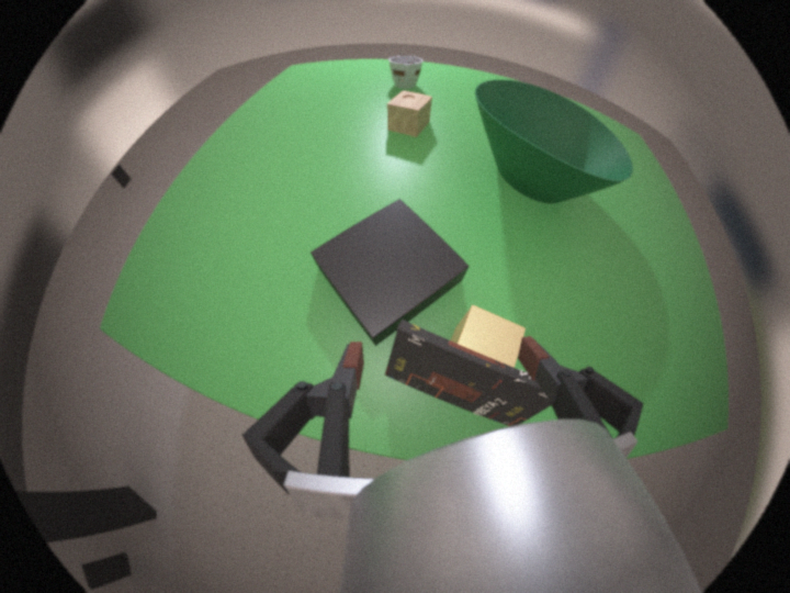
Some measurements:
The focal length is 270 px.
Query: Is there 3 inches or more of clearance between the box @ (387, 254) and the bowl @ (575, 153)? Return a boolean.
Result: True
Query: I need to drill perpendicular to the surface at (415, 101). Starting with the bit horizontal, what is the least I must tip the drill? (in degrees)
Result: 87
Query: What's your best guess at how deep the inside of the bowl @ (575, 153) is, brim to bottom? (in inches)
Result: 4
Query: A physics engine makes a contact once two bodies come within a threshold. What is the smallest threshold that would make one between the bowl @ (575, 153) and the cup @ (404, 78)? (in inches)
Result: 8
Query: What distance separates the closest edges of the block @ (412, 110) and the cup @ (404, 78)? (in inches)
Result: 5
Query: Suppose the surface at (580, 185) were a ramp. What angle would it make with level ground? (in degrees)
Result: 65
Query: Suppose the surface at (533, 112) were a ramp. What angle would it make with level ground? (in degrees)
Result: 63
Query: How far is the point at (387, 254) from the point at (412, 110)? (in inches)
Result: 10
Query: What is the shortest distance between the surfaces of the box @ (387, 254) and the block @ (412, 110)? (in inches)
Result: 7
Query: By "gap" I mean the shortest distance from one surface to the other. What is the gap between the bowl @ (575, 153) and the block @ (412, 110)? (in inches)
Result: 4
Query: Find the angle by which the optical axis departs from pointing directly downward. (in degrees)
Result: 23
